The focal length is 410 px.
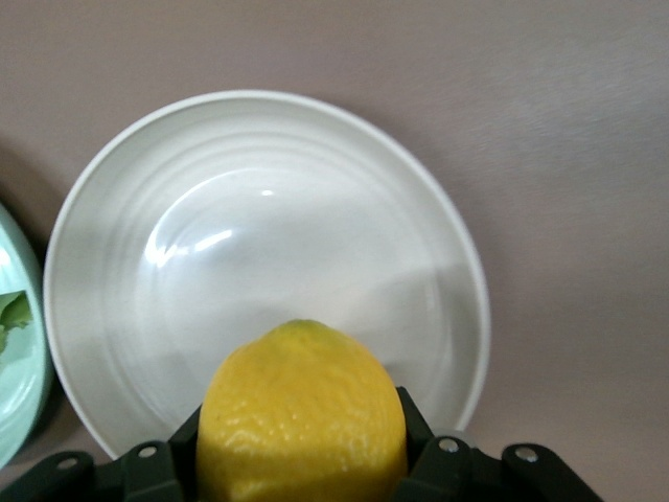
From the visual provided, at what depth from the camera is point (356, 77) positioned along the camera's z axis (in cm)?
18.2

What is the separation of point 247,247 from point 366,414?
0.369 ft

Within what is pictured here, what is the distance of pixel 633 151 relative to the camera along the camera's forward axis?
0.559ft

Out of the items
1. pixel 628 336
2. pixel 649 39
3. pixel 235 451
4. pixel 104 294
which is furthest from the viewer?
pixel 104 294

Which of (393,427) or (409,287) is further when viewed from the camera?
(409,287)

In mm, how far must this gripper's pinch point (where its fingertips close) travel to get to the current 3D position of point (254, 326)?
60

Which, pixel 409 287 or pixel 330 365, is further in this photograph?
pixel 409 287

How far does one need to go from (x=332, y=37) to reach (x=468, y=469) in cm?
17.4

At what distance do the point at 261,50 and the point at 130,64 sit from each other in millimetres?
67

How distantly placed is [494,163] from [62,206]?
224mm

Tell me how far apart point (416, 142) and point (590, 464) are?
17.9 centimetres

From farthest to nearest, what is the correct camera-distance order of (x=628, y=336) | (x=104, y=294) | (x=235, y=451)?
(x=104, y=294) → (x=628, y=336) → (x=235, y=451)

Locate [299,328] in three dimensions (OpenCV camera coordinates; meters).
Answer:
(-0.013, 0.026, 0.140)

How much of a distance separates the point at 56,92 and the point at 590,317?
11.18 inches

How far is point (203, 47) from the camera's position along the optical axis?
190 mm

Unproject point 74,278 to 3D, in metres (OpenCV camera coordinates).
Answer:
(-0.138, 0.014, 0.211)

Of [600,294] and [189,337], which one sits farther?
[189,337]

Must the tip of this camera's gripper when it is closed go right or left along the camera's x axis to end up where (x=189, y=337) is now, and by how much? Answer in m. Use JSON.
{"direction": "left", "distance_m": 0.069}

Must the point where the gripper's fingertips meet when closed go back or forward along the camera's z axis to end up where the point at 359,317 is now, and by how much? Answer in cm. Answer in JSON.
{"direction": "forward", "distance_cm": 3.7}

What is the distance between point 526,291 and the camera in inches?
7.38

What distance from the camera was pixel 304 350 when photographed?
0.428 feet

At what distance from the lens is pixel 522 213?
182 millimetres

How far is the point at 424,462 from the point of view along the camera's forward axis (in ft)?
0.336

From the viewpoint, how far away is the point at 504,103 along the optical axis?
0.175m

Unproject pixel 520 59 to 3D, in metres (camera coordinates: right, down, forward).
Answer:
(0.078, -0.082, 0.171)

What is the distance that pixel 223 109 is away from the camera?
7.27 inches

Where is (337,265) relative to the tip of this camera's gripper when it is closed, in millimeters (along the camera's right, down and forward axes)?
(11, -54, 33)
